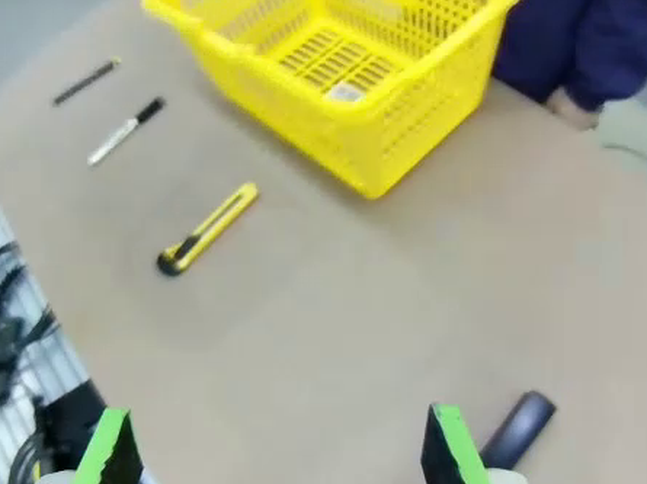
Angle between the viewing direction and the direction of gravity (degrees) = 31
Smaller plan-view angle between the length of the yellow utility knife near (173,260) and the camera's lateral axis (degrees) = 42
